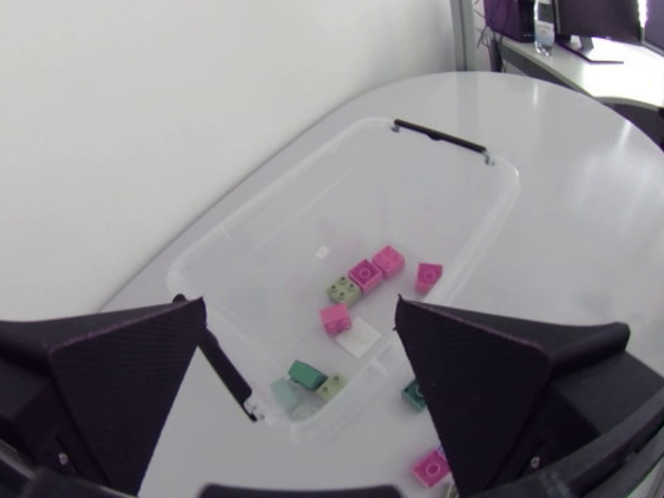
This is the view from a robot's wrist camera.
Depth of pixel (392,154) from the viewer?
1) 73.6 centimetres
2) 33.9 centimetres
2
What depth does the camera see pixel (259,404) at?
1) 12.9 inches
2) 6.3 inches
2
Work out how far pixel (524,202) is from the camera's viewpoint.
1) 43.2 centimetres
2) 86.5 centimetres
1
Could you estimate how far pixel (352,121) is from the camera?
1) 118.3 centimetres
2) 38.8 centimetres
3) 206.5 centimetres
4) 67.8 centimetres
4
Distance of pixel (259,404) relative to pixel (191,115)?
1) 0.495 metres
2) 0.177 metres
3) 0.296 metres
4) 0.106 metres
1
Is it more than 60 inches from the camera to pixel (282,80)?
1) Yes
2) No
2
